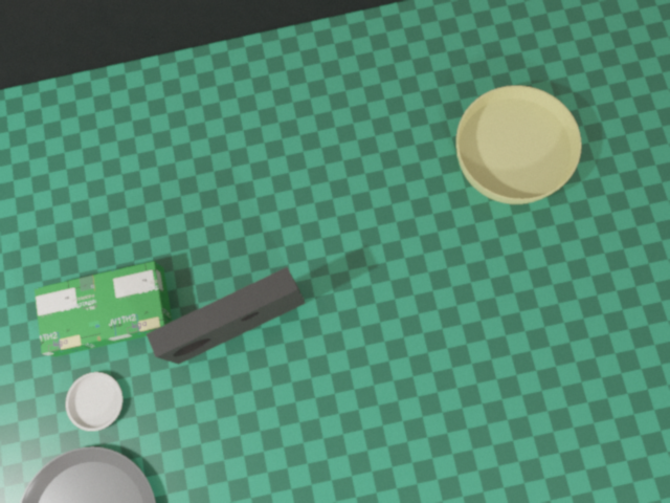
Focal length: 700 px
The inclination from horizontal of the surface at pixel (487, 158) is 0 degrees.
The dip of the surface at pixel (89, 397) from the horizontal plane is 0 degrees.
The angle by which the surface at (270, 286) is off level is 0 degrees.
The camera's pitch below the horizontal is 76 degrees.
